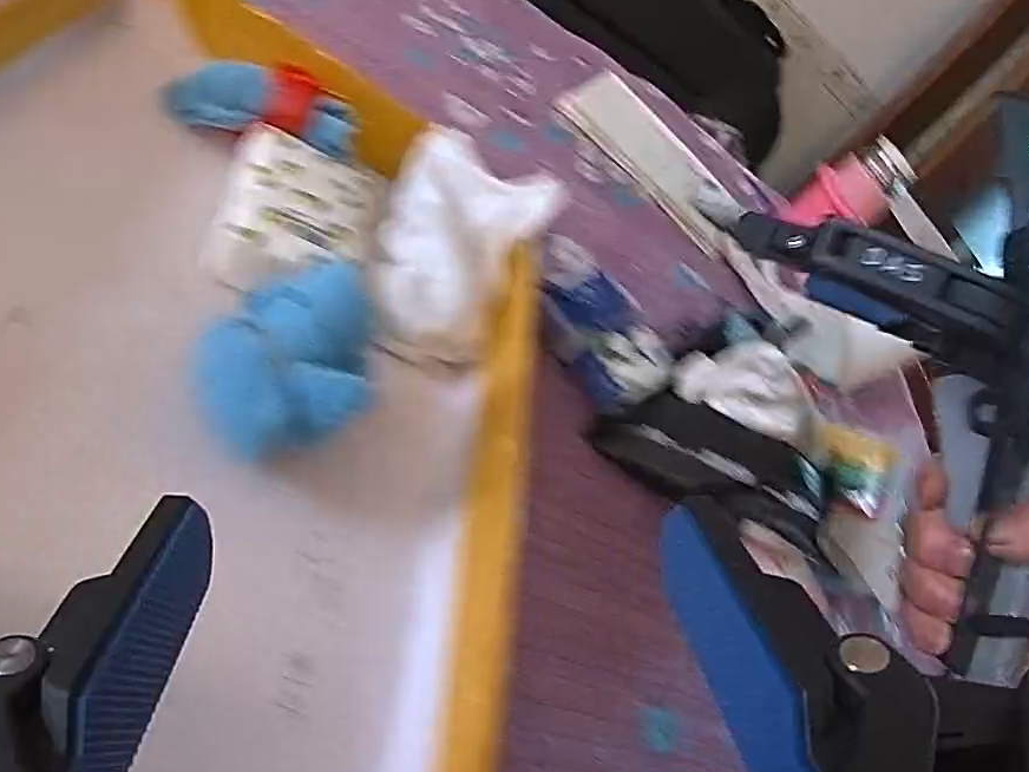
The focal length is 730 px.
> In the photo, does the white crumpled cloth at (x=454, y=239) lie right or left of the light blue fluffy cloth at (x=283, y=362)?
a) left
b) right
b) right
> I'm curious, is the light blue fluffy cloth at (x=283, y=362) wider than 3 centimeters?
a) No
b) Yes
b) Yes
> Taking the printed tissue pack as the fixed target, in which direction, right or left, must the shallow yellow-rimmed tray at (x=502, y=463) travel within the frame?
a) right
b) left
b) left
> Moving the light blue fluffy cloth at (x=283, y=362) so it sits at the white crumpled cloth at (x=454, y=239): farther from the camera, or closer to the camera?
a) farther
b) closer
a) farther
> Compared to the white crumpled cloth at (x=454, y=239), is the light blue fluffy cloth at (x=283, y=362) down or up on screen?
a) up
b) down
b) down
> For moving the white crumpled cloth at (x=454, y=239) to the shallow yellow-rimmed tray at (x=502, y=463), state the direction in the image: up or down.
a) down
b) up
a) down
> On screen, is the printed tissue pack positioned down or up compared with the shallow yellow-rimmed tray at (x=502, y=463)?
a) down
b) up
b) up
